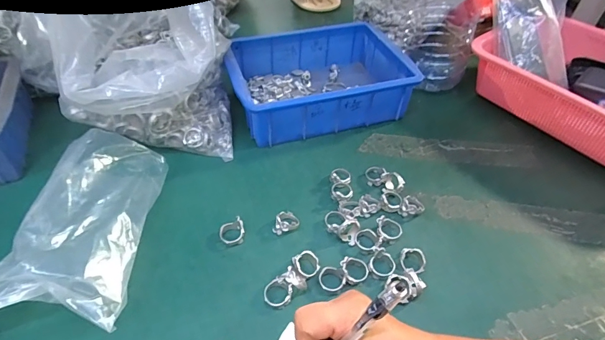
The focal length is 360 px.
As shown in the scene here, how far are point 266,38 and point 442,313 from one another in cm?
43.1

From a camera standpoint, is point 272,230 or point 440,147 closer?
point 272,230

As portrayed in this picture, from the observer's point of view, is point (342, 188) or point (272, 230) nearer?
point (272, 230)

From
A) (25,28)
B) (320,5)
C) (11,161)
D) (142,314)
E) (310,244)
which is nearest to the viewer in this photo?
(142,314)

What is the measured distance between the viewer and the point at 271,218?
15.68 inches

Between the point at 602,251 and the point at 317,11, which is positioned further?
the point at 317,11

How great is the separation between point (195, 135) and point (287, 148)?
11.9 centimetres

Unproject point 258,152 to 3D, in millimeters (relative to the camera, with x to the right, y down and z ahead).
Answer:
(-57, -22, 474)

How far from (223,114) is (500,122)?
398 millimetres

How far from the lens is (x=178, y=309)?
329 mm

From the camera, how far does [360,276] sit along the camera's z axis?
34.9 cm

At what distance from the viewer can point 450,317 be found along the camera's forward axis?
33.1 cm

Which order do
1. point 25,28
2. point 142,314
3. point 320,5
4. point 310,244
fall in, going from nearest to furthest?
point 142,314
point 310,244
point 25,28
point 320,5

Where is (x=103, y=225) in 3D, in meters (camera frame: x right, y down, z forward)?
(-0.175, 0.049, 0.318)

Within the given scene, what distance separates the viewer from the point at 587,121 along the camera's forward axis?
0.438m

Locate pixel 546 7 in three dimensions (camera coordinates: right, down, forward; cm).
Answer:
(34.5, -22.9, 51.3)

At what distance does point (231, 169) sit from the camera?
454 millimetres

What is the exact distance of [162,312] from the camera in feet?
1.071

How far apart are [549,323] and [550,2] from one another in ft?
1.439

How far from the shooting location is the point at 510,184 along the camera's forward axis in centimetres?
44.5

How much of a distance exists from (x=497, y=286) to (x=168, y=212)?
1.137ft

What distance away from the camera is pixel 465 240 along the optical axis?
15.15 inches

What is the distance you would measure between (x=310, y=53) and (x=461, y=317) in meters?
0.428
